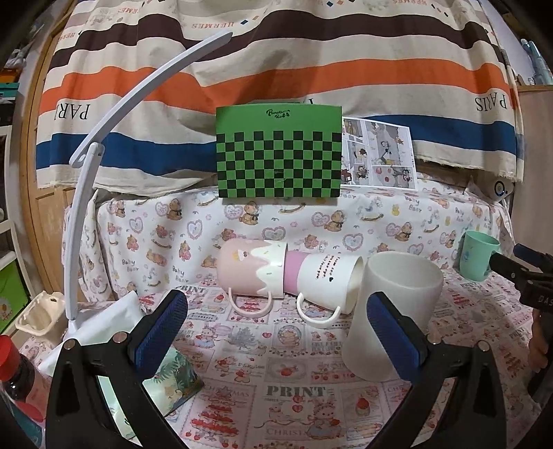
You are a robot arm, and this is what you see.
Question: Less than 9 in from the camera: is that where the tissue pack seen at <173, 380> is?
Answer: Yes

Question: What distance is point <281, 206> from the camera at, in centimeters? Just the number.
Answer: 31

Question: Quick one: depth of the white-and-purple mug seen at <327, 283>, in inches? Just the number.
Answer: 10

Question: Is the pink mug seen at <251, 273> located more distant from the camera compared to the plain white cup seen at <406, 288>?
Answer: Yes

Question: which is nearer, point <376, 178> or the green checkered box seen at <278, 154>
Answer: green checkered box seen at <278, 154>

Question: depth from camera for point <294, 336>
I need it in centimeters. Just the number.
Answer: 23

